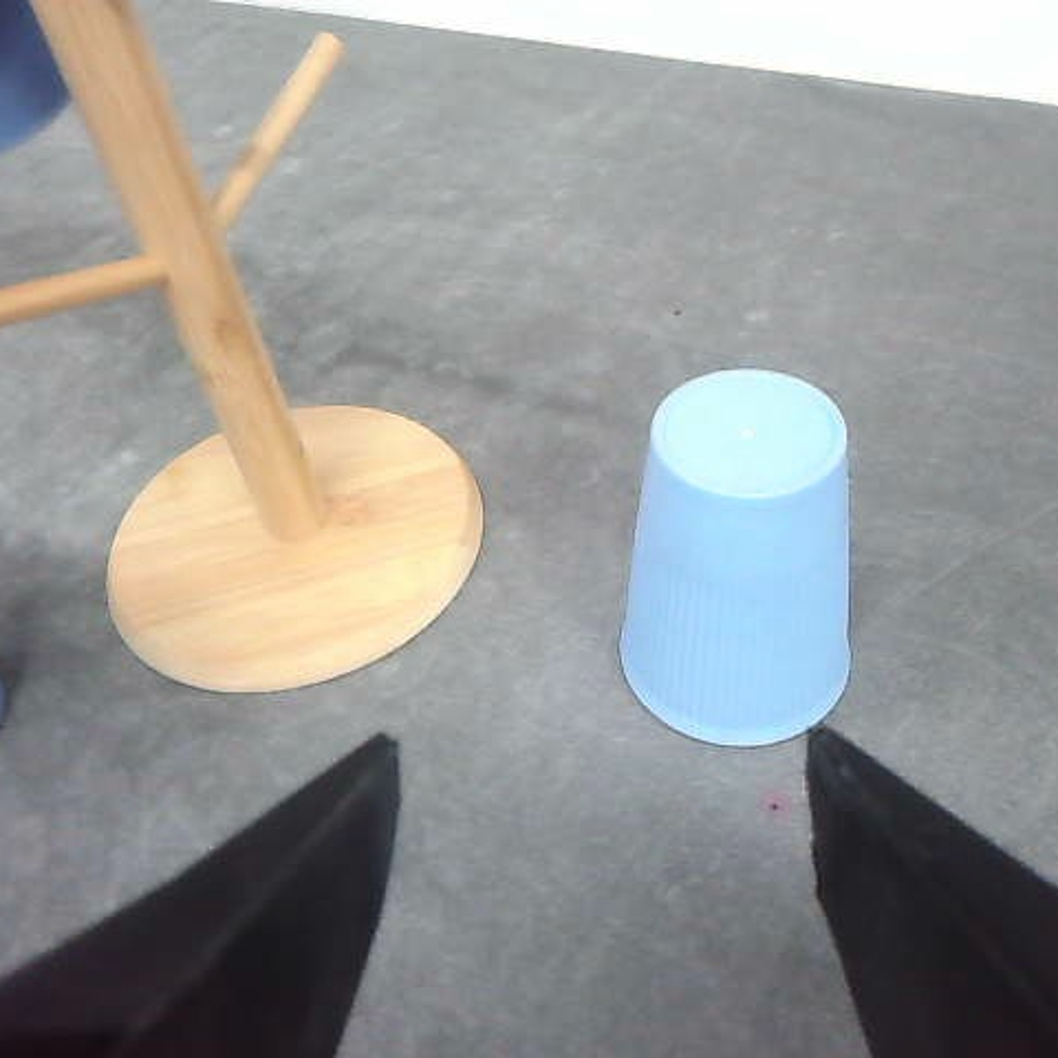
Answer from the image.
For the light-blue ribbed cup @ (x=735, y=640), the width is 2.6 in.
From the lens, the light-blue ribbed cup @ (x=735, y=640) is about 12.1 in away.
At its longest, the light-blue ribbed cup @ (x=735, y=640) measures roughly 4.9 in.
